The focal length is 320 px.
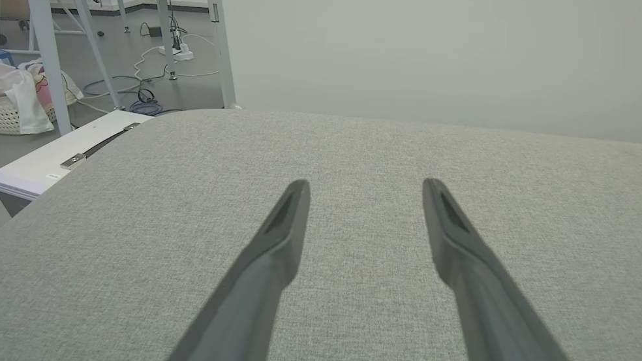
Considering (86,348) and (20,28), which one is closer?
(86,348)

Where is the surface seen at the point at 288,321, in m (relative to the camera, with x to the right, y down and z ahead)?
(-0.021, 0.092, 0.214)

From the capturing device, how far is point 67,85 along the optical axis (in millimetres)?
1179

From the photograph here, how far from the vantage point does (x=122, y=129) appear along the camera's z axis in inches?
32.27

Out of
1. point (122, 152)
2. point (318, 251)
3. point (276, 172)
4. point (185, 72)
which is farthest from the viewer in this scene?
point (185, 72)

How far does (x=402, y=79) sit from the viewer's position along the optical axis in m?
0.650

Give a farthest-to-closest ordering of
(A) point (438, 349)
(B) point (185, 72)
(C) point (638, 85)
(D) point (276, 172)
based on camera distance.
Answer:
(B) point (185, 72) → (C) point (638, 85) → (D) point (276, 172) → (A) point (438, 349)

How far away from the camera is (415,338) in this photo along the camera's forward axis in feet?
0.662

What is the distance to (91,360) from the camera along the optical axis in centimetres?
19.9

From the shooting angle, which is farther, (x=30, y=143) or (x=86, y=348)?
(x=30, y=143)

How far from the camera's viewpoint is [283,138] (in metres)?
0.402

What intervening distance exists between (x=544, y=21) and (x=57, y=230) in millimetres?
757

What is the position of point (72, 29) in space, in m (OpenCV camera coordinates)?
(-1.678, -1.026, 2.209)

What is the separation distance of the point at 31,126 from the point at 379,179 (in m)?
1.272

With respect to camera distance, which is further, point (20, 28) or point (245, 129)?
point (20, 28)

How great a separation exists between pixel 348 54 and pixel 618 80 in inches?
21.71

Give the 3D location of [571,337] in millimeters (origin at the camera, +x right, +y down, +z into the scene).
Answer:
(166, 105, 195)

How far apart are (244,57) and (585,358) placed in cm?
71.4

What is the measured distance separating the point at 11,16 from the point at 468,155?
2835mm

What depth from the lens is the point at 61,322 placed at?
217 millimetres

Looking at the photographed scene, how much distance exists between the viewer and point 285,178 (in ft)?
1.079

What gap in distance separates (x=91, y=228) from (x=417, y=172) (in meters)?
0.306

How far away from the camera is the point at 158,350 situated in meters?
0.203
